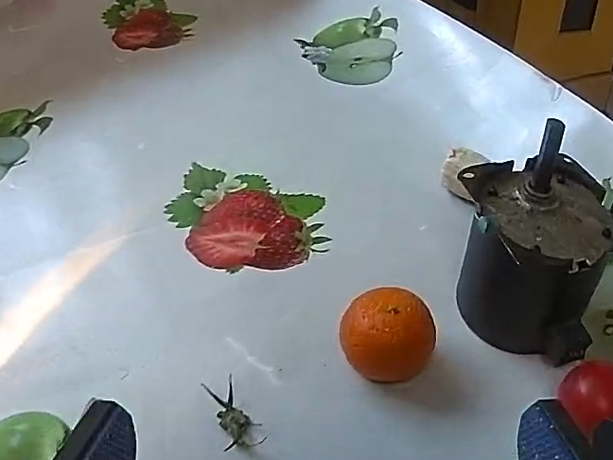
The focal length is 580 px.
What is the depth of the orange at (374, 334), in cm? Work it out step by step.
Physical span ≈ 3.6 cm
Endpoints: (339, 334), (435, 334)
Apparent span = 435 - 339 = 96 px
Depth = focal length × physical span / apparent span = 580 × 3.6 / 96 = 21.8 cm
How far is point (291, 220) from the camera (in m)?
0.29
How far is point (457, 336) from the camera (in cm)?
23.9
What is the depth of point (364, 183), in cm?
31.1
